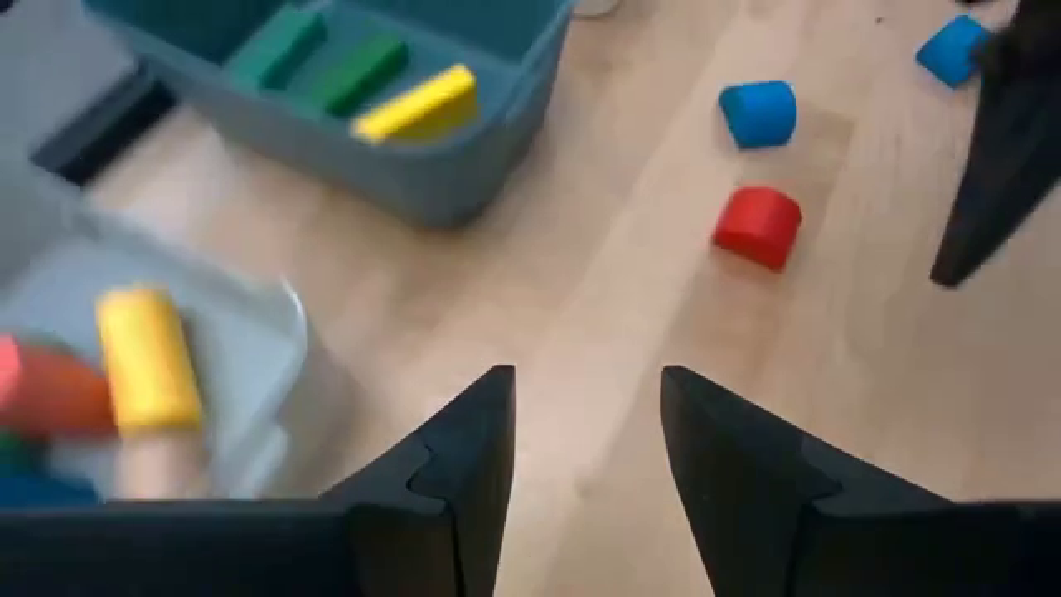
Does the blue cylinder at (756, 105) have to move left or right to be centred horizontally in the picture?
Left

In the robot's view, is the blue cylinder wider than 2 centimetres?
Yes

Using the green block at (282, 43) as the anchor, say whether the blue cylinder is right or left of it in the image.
Right

